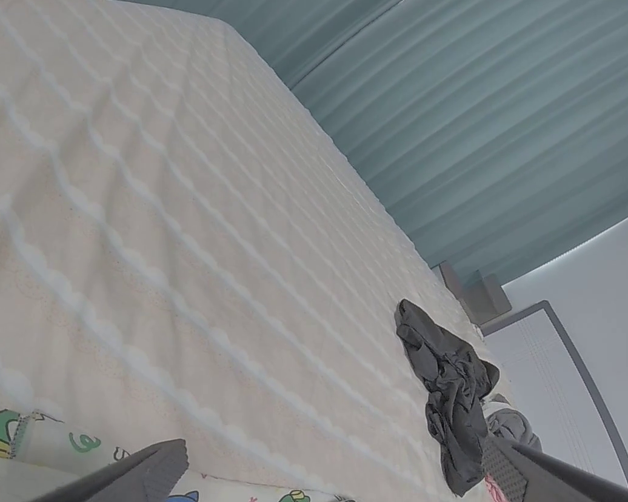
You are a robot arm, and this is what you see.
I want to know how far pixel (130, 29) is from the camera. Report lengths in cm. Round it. approximately 49 cm
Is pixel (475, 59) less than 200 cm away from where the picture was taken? yes
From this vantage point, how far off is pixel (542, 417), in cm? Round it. approximately 107 cm
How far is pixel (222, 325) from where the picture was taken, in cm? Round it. approximately 32 cm
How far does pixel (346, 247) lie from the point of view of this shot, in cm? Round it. approximately 74 cm
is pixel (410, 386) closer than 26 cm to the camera no
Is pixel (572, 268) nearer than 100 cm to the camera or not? no
